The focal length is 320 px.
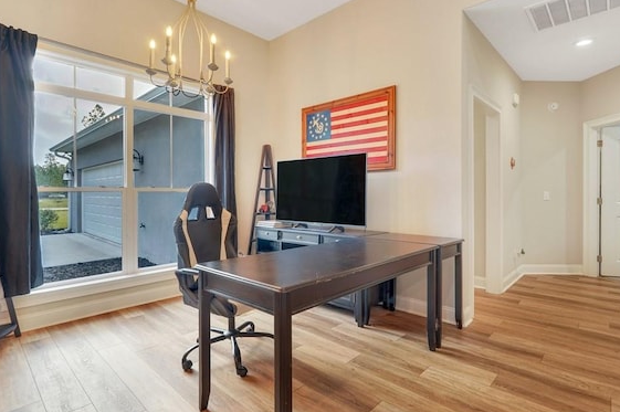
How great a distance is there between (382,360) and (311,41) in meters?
3.61

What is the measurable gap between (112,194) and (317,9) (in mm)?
3064

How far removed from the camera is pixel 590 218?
4412 millimetres

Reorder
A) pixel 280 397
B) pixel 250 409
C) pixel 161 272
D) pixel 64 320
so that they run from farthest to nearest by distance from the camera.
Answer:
pixel 161 272
pixel 64 320
pixel 250 409
pixel 280 397

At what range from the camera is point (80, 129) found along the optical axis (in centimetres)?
314

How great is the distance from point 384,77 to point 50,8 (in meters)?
3.09

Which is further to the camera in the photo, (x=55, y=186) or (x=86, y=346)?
(x=55, y=186)

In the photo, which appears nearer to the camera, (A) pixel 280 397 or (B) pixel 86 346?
(A) pixel 280 397

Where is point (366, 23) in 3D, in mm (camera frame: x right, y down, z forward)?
(606, -1951, 3403)

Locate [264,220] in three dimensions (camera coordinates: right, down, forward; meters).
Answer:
(-0.60, 0.19, 4.35)

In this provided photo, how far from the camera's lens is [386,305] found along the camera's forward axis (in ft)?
10.6

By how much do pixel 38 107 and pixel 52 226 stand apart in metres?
1.09

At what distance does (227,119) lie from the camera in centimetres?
392

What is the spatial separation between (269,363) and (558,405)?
1.69m

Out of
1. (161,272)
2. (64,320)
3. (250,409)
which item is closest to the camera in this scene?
(250,409)

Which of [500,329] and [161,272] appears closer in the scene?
[500,329]

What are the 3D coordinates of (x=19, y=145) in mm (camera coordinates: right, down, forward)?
(-2342, -493, 2632)

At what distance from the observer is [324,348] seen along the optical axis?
8.00 feet

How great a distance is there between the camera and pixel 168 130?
146 inches

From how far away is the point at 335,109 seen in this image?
3687 millimetres

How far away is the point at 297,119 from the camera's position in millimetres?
4162

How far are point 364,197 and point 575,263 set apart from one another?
3.74 m

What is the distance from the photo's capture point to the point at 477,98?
10.0ft
